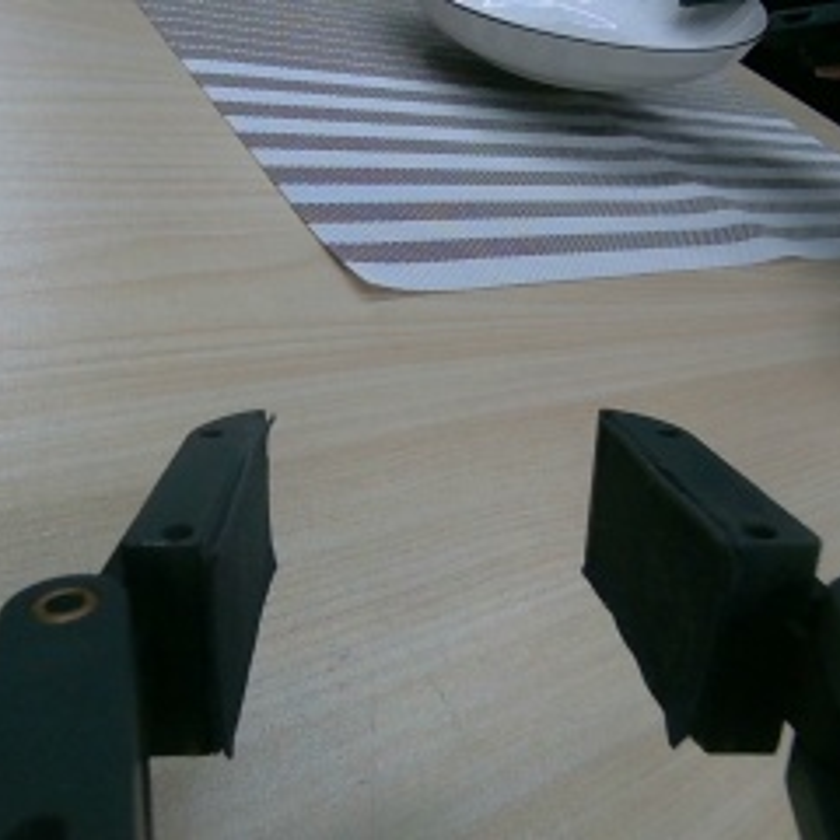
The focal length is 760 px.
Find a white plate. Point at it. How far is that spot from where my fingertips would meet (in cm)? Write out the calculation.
Where the fingertips would meet: pixel (439, 470), depth: about 11.4 cm
White plate: pixel (589, 43), depth: about 33.9 cm
Forward = object depth - fingertip depth = 33.9 - 11.4 = 22.5 cm
Right of the fingertips: about 8.7 cm
Down from the fingertips: about -17.6 cm
Straight-line distance = sqrt(forward^2 + right^2 + down^2) = sqrt(22.5^2 + 8.7^2 + (-17.6)^2) = 29.9 cm
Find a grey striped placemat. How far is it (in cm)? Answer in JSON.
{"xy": [470, 180], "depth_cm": 29.8}
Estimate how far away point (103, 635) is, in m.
0.063
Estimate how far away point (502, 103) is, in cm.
37.1
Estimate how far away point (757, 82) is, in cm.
59.3
